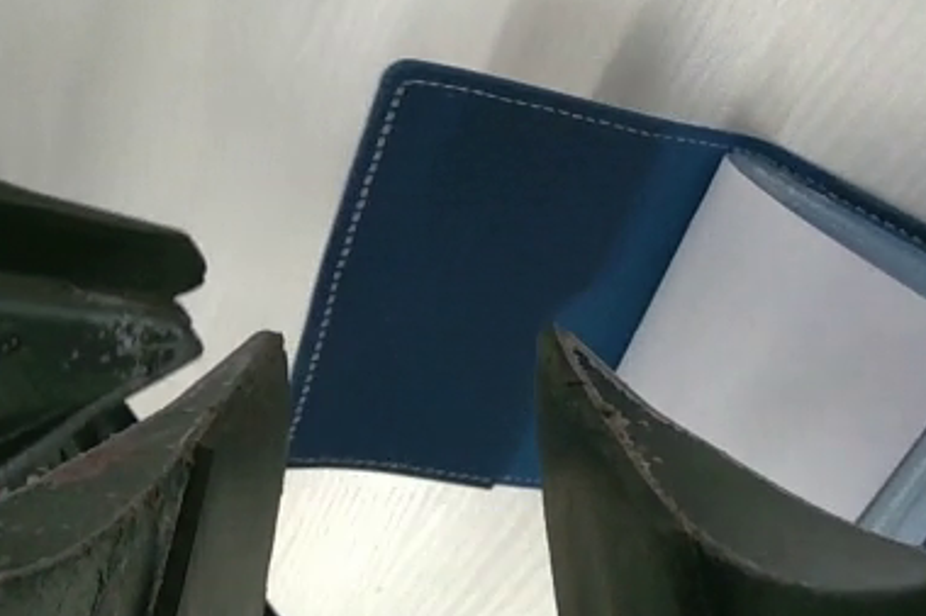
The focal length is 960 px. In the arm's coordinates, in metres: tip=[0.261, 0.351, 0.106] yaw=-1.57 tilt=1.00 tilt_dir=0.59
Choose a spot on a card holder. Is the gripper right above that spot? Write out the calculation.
Card holder: pixel (510, 213)
Going straight down, the gripper lands at: (643, 291)
Offset right in the picture ≈ -0.015 m
Offset up in the picture ≈ 0.018 m
Picture right, in the arm's axes = (cos(yaw), sin(yaw)) = (cos(-1.57), sin(-1.57)) = (0.001, -1.000)
Picture up, in the arm's axes = (-sin(yaw), cos(yaw)) = (1.000, 0.001)
Move = offset right × picture right + offset up × picture up = -0.015 × (0.001, -1.000) + 0.018 × (1.000, 0.001) = (0.018, 0.015) m
Goal = tip + move = (0.261, 0.351) + (0.018, 0.015) = (0.279, 0.366) m
Length of the move = √(0.018² + 0.015²) = 0.023 m
Lined up (within 0.02 m)? 0.023 ≥ 0.02, so no
